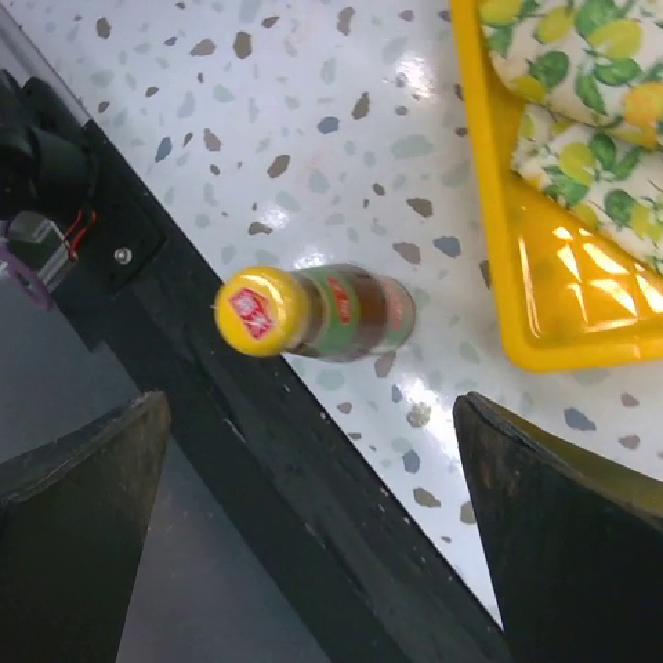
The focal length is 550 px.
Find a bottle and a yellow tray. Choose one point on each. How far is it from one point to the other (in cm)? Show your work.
Bottle: at (332, 311), depth ~ 22.4 cm
Yellow tray: at (580, 304), depth ~ 32.4 cm
Offset in the image plane ~ 15.3 cm
Depth offset = 32.4 - 22.4 = 10.0 cm
Distance = sqrt(offset in the image plane**2 + depth offset**2) = sqrt(15.3**2 + 10.0**2) = 18.3 cm
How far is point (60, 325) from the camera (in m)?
0.465
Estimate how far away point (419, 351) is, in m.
0.363
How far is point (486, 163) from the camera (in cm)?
28.7
